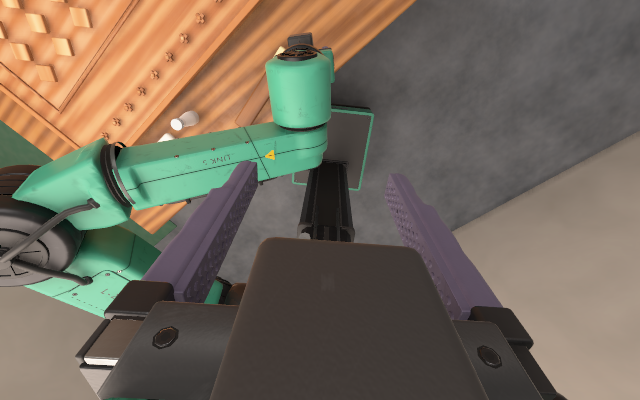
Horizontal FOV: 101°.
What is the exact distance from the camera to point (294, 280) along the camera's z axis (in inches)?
1.63

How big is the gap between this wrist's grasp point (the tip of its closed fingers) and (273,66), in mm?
148

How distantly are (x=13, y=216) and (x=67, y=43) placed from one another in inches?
33.69

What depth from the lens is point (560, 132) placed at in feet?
5.126

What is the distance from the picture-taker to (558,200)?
156.0 centimetres

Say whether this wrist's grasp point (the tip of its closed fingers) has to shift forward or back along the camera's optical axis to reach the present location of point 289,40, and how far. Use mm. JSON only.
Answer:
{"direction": "forward", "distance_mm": 174}

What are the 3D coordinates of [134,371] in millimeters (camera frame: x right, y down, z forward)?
(-34, 31, 48)

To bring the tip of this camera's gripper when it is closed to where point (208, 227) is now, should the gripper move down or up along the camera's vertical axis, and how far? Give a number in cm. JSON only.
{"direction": "down", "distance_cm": 2.3}

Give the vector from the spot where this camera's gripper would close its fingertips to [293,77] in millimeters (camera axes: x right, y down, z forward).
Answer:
(-27, -102, 82)

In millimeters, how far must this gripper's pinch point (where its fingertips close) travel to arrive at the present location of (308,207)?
831

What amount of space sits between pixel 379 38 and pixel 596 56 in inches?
44.18

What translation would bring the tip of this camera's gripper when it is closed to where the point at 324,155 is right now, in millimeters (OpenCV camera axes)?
(23, -227, 1267)

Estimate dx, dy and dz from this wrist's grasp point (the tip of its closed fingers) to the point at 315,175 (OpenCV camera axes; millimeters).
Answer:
(-23, -103, 1098)

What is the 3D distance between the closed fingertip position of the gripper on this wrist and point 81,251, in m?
0.265

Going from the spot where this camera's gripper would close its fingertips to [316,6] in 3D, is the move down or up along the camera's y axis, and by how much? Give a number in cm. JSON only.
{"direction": "up", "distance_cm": 51.9}

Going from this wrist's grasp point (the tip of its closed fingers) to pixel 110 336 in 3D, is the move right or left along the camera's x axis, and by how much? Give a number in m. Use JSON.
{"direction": "left", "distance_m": 0.050}

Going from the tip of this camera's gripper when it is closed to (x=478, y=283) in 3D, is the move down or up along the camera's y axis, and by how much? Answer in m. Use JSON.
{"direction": "down", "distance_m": 0.041}

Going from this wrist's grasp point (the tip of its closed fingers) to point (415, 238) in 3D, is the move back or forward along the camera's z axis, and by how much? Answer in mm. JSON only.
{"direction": "back", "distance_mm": 53}

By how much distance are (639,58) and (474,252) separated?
1290 millimetres

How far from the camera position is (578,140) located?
1580 mm
